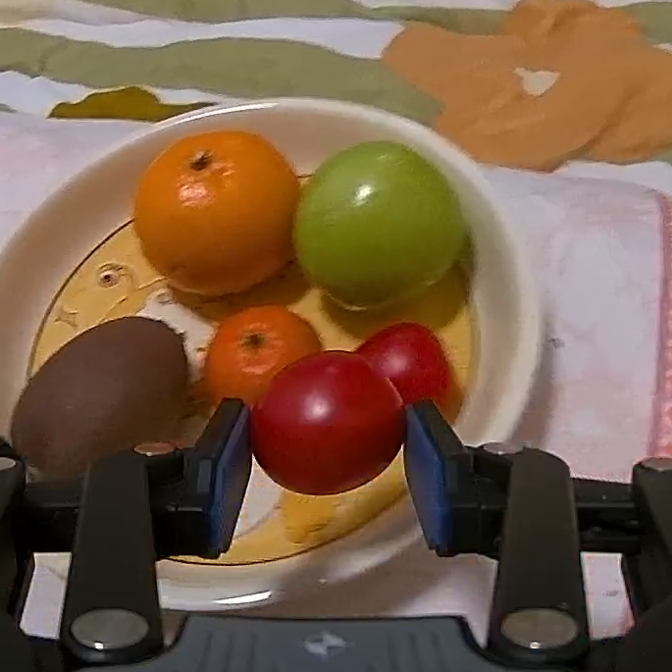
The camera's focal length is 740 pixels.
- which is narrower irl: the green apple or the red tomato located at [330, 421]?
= red tomato
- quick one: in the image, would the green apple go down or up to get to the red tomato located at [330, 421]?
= down
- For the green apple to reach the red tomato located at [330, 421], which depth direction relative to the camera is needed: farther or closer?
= closer
